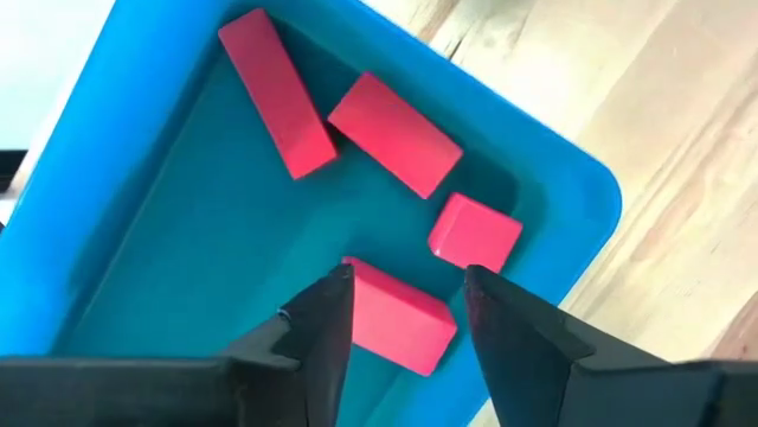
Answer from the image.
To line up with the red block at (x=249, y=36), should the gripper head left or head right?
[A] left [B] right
A
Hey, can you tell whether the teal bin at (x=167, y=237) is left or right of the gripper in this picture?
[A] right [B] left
B
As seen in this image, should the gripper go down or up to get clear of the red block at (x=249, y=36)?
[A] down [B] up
A
